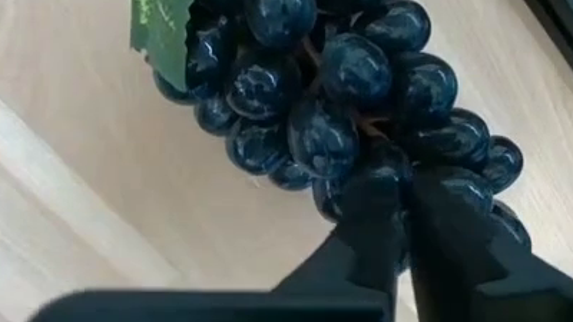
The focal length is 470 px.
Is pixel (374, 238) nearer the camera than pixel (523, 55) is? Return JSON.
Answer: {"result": true}
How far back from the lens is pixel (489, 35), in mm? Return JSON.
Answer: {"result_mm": 146}
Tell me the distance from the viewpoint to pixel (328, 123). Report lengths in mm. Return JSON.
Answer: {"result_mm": 108}
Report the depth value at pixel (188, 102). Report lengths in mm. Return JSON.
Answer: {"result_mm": 119}
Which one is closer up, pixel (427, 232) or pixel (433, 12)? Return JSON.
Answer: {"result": "pixel (427, 232)"}
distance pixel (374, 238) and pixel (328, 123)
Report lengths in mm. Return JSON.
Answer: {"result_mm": 39}
